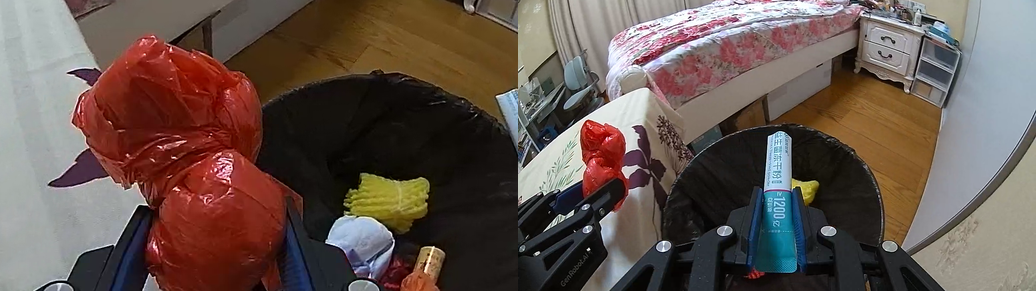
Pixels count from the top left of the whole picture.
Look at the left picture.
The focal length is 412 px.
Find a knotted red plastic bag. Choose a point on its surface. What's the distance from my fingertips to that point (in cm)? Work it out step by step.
Where the fingertips would meet: pixel (209, 220), depth ≈ 13.1 cm
Knotted red plastic bag: pixel (188, 166), depth ≈ 10.3 cm
Forward = object depth - fingertip depth = 10.3 - 13.1 = -2.8 cm
Right of the fingertips ≈ -0.5 cm
Down from the fingertips ≈ -2.1 cm
Straight-line distance = √(forward² + right² + down²) = √((-2.8)² + (-0.5)² + (-2.1)²) = 3.5 cm
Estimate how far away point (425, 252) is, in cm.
29.1
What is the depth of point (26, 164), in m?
0.177
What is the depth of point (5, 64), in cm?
23.3
